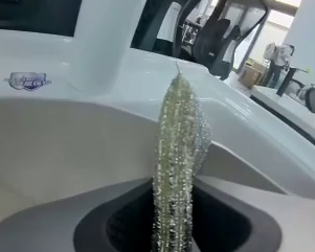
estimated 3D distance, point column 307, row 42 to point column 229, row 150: 475.1 centimeters
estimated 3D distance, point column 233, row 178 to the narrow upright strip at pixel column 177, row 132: 8.4 centimeters
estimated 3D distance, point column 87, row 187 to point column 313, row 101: 21.4 centimeters
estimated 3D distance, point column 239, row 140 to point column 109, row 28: 22.2 centimeters
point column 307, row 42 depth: 250.6 centimeters
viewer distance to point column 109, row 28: 11.6 centimeters
